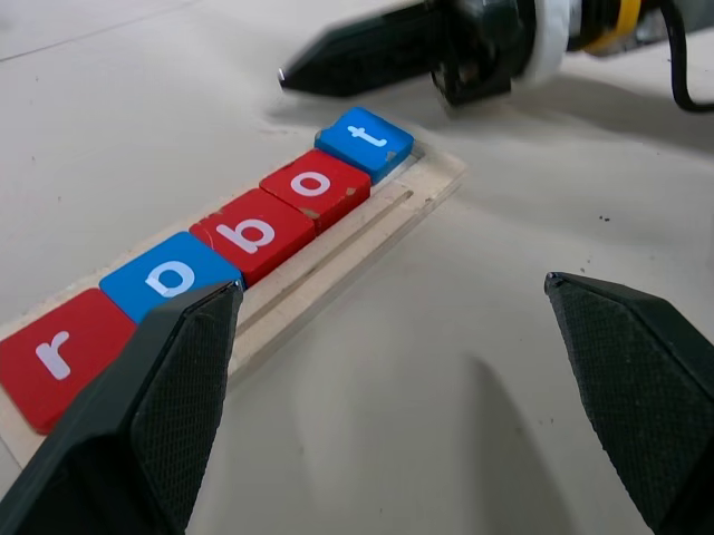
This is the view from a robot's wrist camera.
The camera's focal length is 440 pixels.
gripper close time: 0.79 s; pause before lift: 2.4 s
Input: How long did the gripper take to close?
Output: 0.79 s
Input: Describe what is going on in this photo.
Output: Red and blue letter tiles sit in a wooden holder on a pale surface, spelling "robot" from the far end to the near end. Two dark gripper fingers frame the bottom of the view. Another dark, pointed gripper-like device reaches in from the top right.
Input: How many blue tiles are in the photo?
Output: Two blue tiles
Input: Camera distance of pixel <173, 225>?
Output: ~15.6cm
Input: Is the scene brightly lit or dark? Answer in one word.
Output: Bright
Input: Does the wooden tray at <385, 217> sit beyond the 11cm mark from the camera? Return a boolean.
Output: true
